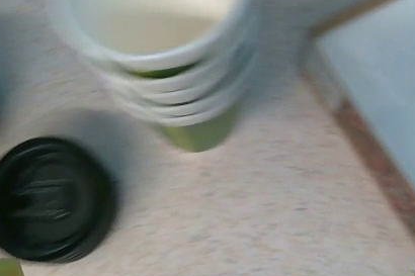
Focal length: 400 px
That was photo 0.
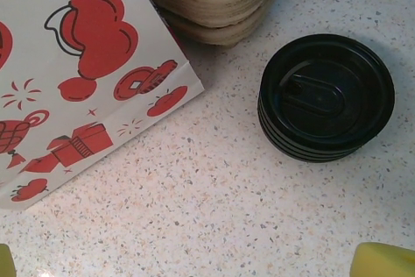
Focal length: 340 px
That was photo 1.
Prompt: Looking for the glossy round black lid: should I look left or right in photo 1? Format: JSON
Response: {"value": "right"}

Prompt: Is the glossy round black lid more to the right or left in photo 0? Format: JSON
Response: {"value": "left"}

